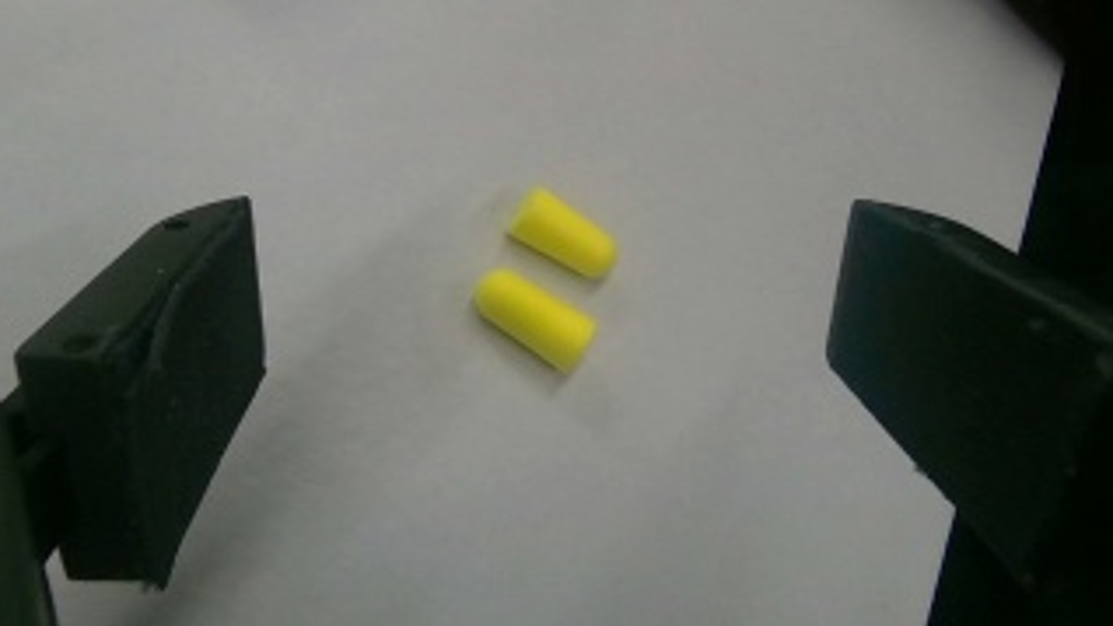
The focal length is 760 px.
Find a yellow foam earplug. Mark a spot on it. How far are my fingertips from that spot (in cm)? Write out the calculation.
Where the fingertips would meet: at (536, 248), depth: about 11.2 cm
Yellow foam earplug: at (547, 326), depth: about 15.3 cm
Ahead = object depth - fingertip depth = 15.3 - 11.2 = 4.1 cm
Right of the fingertips: about 0.6 cm
Down from the fingertips: about 1.7 cm
Straight-line distance = sqrt(ahead^2 + right^2 + down^2) = sqrt(4.1^2 + 0.6^2 + 1.7^2) = 4.5 cm
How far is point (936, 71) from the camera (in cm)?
29.0
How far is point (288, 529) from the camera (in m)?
0.127
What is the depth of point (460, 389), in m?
0.151
